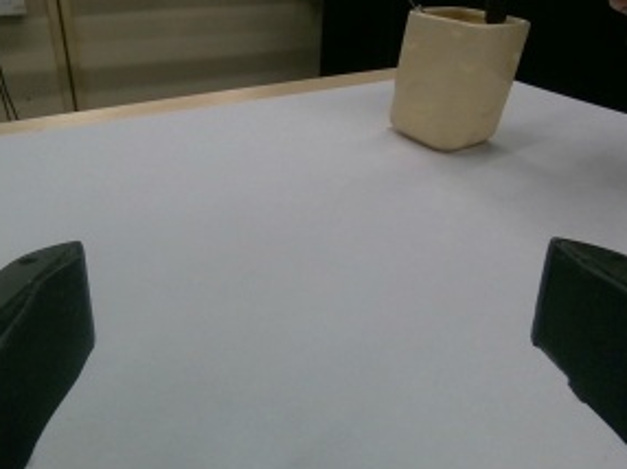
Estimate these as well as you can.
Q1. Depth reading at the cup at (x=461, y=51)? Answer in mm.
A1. 378 mm

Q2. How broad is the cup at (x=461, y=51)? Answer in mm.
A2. 98 mm

